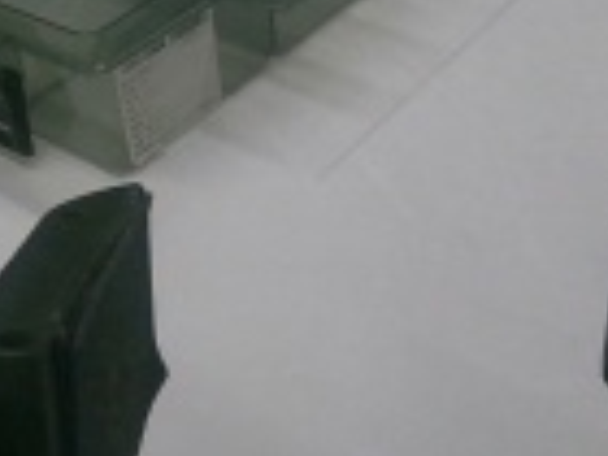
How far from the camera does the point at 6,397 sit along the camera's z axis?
72 mm

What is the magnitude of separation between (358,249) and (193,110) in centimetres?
6.3

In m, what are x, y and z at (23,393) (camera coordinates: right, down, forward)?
(-0.021, 0.013, 0.072)

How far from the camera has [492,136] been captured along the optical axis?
9.60 inches

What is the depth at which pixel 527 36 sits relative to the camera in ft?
0.913

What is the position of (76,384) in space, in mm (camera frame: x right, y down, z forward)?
(-18, 13, 75)

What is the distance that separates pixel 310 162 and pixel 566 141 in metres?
0.066

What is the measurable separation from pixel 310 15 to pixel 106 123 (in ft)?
0.252

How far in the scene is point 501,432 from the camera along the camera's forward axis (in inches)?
6.96

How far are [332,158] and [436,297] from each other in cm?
5.3

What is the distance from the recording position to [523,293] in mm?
203

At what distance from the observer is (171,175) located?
237mm

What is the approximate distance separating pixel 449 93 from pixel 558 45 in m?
0.040

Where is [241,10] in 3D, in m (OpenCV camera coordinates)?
(-0.016, -0.056, 0.246)

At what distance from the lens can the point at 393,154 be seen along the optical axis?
24.0cm

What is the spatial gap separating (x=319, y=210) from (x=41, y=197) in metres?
0.069

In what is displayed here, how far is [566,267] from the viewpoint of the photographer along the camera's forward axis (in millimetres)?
208

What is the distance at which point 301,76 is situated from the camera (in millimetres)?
267
